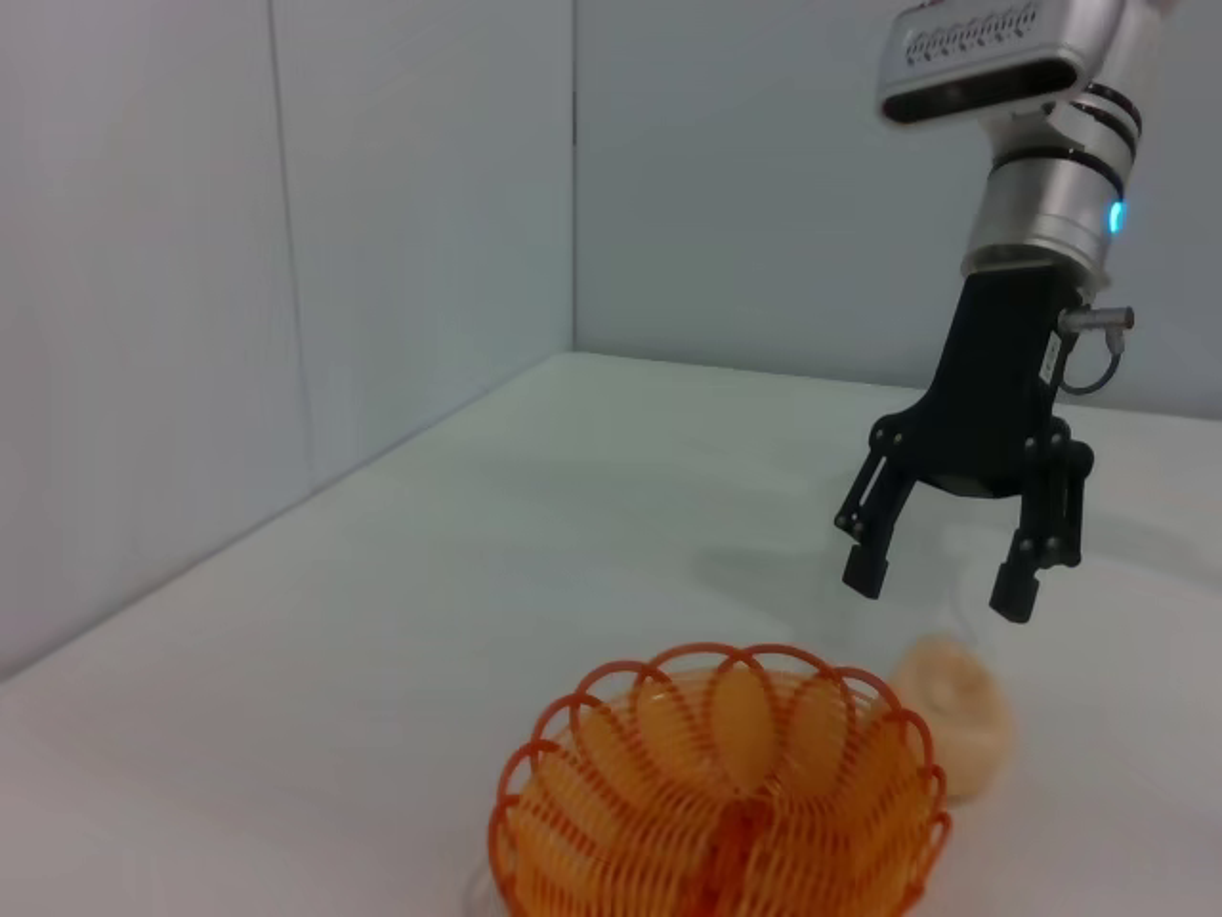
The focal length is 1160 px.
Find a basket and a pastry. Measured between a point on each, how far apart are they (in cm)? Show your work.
Basket: pixel (724, 791), depth: about 41.4 cm
Pastry: pixel (955, 709), depth: about 44.2 cm
Offset across the image: about 9.3 cm
Depth offset = 44.2 - 41.4 = 2.8 cm
Total distance = sqrt(offset across the image^2 + depth offset^2) = sqrt(9.3^2 + 2.8^2) = 9.7 cm
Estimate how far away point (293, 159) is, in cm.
62.7
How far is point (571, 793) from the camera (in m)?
0.387
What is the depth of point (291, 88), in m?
0.616
